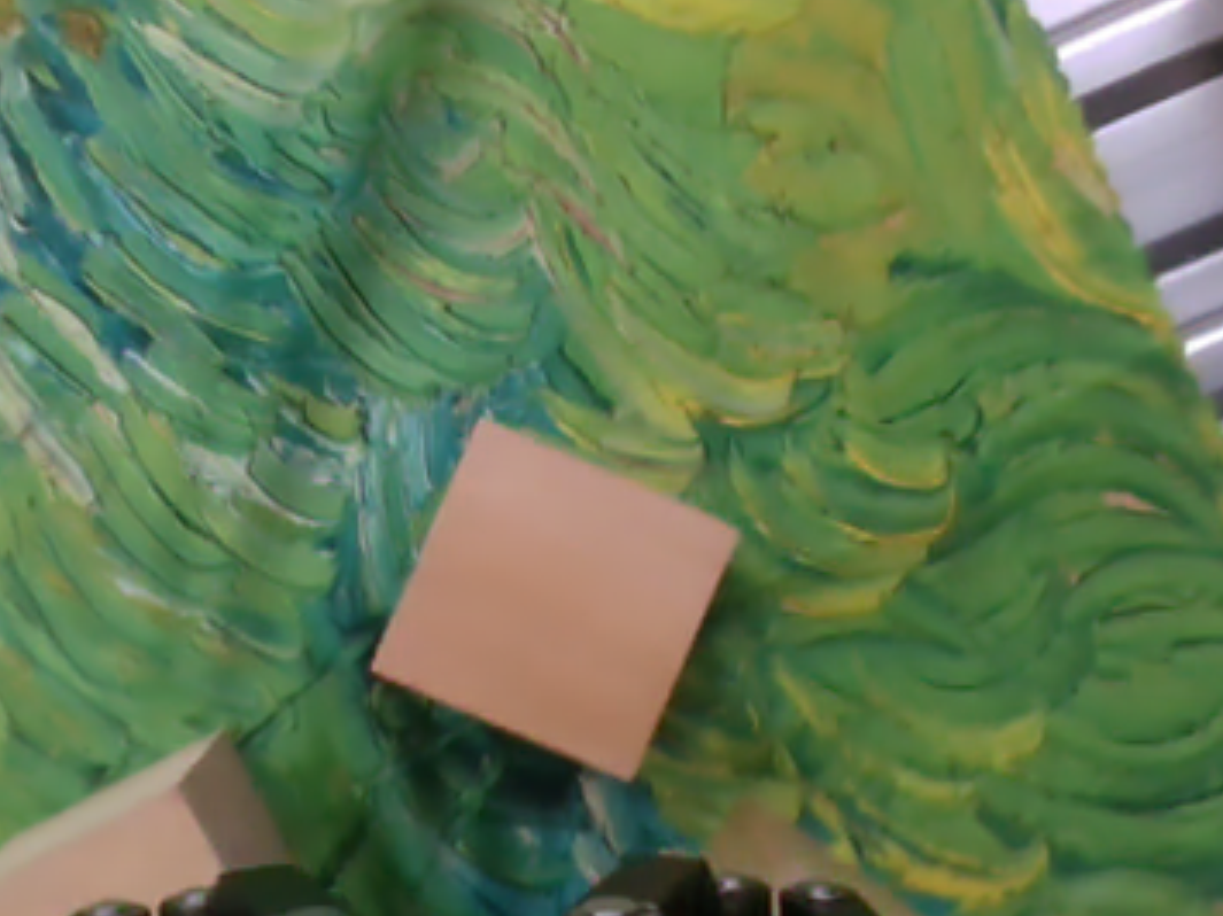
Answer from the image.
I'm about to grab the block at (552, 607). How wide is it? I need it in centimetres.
approximately 5.9 cm
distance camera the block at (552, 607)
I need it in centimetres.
approximately 32.5 cm
